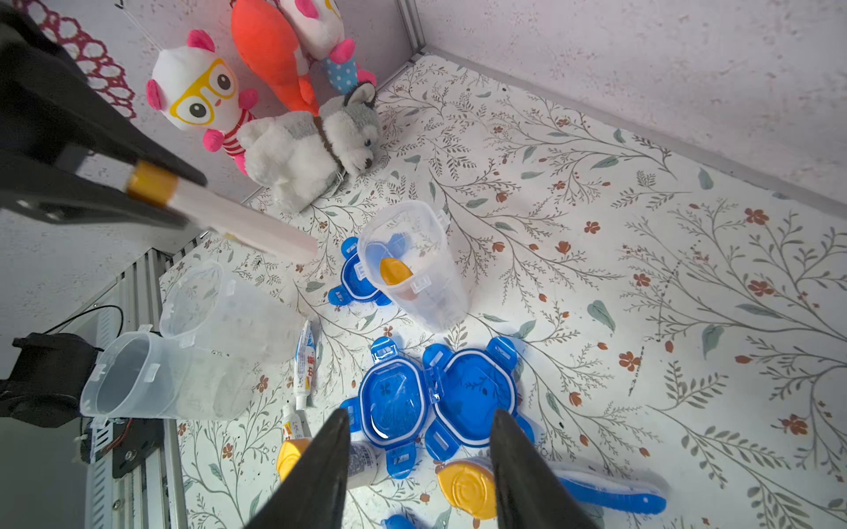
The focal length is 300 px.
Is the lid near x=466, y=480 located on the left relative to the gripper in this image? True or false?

false

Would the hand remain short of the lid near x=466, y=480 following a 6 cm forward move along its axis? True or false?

false

